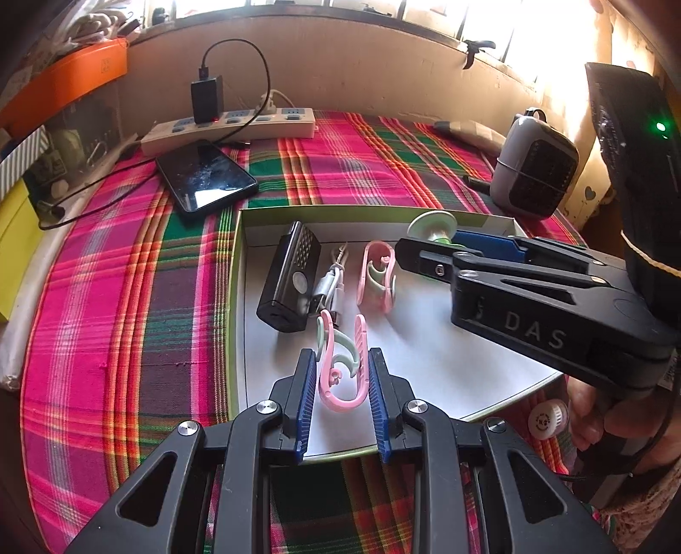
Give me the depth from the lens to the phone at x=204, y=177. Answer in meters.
0.218 meters or so.

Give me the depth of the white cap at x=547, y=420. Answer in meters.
0.115 meters or so.

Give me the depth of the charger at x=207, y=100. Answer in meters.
0.248 meters or so.

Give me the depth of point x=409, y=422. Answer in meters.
0.074 meters or so.

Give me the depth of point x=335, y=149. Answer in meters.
0.298 meters or so.

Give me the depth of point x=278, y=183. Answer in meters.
0.234 meters or so.

